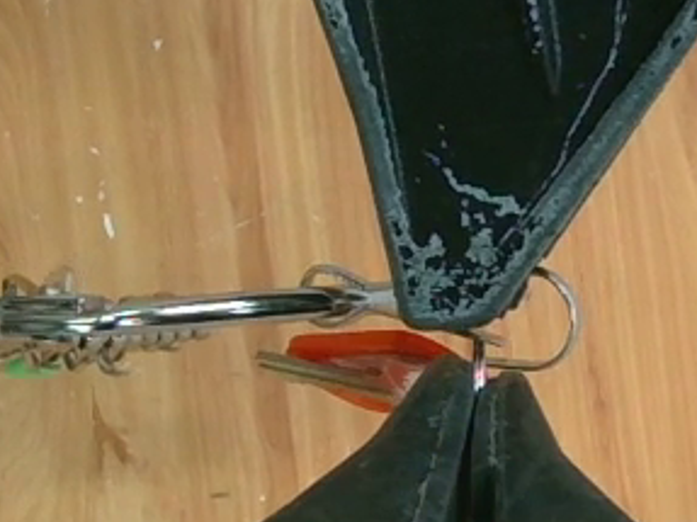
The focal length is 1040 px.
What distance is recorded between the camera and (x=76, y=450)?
1.217ft

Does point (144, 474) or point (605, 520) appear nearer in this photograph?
point (605, 520)

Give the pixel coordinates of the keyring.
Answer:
(108,314)

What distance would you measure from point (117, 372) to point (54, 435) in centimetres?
2.9

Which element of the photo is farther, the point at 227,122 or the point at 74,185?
the point at 227,122

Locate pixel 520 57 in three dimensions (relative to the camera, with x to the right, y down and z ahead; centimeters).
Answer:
(2.0, -2.3, 11.6)

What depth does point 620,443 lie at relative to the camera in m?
0.508

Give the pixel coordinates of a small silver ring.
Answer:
(552, 324)

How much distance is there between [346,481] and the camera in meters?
0.101

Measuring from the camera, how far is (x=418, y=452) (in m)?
0.108

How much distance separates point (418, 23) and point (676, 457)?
45.8cm

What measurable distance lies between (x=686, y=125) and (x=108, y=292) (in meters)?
0.330

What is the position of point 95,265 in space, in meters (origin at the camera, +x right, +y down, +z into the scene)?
(-0.085, 0.002, 0.380)

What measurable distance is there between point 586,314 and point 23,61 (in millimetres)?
274

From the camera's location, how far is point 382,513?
9.2cm

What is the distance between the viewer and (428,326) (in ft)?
0.441

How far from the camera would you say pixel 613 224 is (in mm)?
518

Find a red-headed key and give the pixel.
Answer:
(360,367)

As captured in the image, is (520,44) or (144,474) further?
(144,474)

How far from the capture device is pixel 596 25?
112 mm
